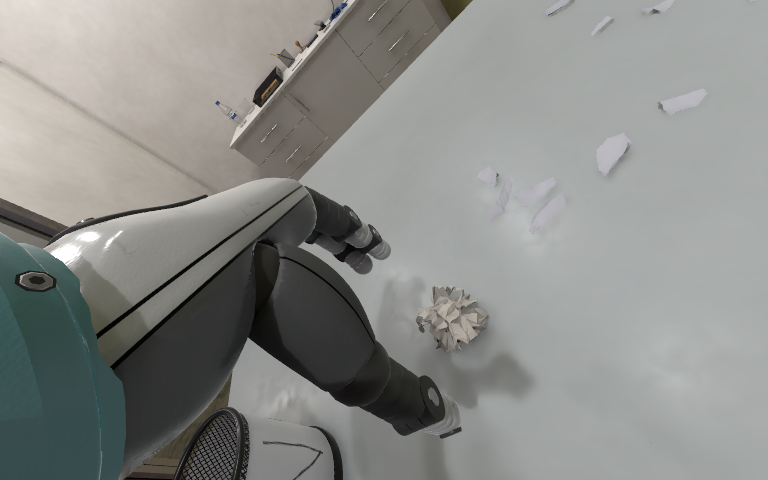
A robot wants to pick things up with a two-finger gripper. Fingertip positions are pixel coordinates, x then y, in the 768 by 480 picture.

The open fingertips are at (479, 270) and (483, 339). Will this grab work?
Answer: No

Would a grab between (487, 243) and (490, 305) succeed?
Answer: No

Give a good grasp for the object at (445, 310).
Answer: [[422, 356], [487, 284]]

